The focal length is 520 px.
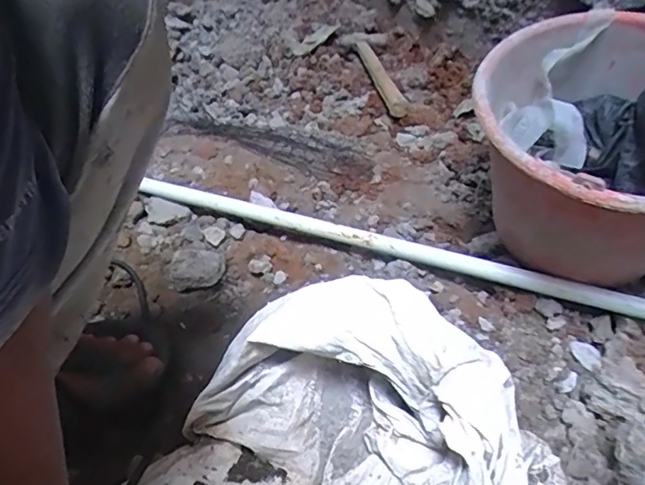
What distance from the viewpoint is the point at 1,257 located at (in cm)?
23.0

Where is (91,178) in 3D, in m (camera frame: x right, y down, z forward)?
(-0.133, -0.037, 0.297)

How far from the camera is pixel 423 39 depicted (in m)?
1.02

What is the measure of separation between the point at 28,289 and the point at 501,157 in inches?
15.66

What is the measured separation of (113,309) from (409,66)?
693mm

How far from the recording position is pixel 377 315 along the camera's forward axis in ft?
1.37

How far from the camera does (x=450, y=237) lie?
0.68m

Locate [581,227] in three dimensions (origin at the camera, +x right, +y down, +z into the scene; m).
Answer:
(0.244, -0.014, 0.486)

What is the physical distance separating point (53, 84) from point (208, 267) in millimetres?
397

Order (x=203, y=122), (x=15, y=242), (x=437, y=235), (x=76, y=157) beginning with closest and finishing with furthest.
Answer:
(x=15, y=242)
(x=76, y=157)
(x=437, y=235)
(x=203, y=122)

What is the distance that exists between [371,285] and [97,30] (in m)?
0.28

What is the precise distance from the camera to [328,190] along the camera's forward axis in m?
0.77

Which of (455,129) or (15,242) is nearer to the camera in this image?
(15,242)

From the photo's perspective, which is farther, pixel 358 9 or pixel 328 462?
pixel 358 9

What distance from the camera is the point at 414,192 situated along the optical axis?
733 millimetres

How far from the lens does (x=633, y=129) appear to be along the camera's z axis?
0.55m

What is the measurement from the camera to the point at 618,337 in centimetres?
55.0

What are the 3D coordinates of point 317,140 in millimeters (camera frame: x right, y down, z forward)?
(-8, -168, 852)

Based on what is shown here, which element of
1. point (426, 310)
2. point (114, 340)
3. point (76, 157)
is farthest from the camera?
point (114, 340)

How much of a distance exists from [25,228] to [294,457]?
0.31m

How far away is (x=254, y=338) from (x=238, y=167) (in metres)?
0.46

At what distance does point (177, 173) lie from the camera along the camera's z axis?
824 mm

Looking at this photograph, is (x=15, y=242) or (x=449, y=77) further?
(x=449, y=77)
